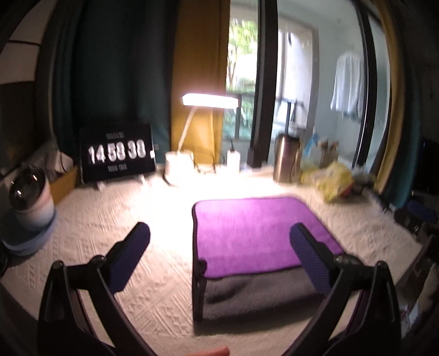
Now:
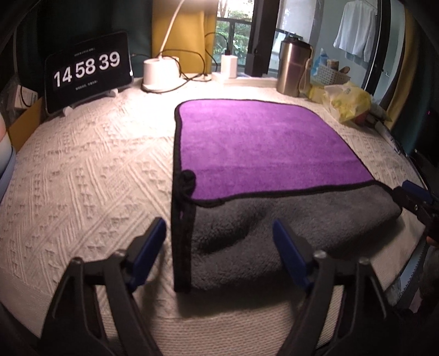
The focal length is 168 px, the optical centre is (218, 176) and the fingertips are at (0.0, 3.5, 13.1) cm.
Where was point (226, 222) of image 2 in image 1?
[222, 288]
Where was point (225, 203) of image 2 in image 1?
[223, 278]
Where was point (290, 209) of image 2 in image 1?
[263, 281]
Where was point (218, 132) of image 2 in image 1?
[222, 229]
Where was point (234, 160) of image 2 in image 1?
[231, 251]
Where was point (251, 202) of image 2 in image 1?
[238, 277]
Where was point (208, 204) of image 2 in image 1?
[213, 279]
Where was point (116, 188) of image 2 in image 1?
[156, 265]
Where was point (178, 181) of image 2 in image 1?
[196, 265]
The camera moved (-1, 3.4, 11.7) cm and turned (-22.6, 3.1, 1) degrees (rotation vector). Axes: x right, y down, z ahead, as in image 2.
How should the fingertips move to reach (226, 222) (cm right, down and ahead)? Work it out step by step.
Same point in image 1: (222, 288)
Lens distortion: too large to triangulate
Depth ≈ 12.3 cm
Right of the camera = (x − centre x) × depth / focal length = (226 − 218) × 12.3 / 168 = 0.6 cm
Down from the camera = (y − centre y) × depth / focal length = (222 − 176) × 12.3 / 168 = 3.4 cm
Offset = (right, down, depth) − fingertips = (0.6, 3.4, 12.3) − (0.0, 3.5, 13.1) = (0.6, -0.1, -0.8) cm
Between the fingers? yes
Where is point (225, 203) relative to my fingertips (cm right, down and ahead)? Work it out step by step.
Same point in image 1: (223, 278)
Lens distortion: large, but it mostly cancels out here
Corrected for the turn = (223, 278) rotated by (22.6, -3.1, -1) degrees = (215, 202)
Parallax in x = 215 − 225 = -10 px
Pixels from centre = 215 − 218 = -3 px
Depth = (focal length × move right − pixels from centre × move ahead) / parallax = (168 × (-1) − (-3) × 11.7) / (-10) = (-168 − (-35.1)) / (-10) = -132.9 / (-10) = 13.3 cm
Right of the camera = (x − centre x) × depth / focal length = (225 − 218) × 13.3 / 168 = 0.6 cm
Down from the camera = (y − centre y) × depth / focal length = (203 − 176) × 13.3 / 168 = 2.1 cm
Offset = (right, down, depth) − fingertips = (0.6, 2.1, 13.3) − (0.0, 3.5, 13.1) = (0.6, -1.4, 0.2) cm
Between the fingers? maybe
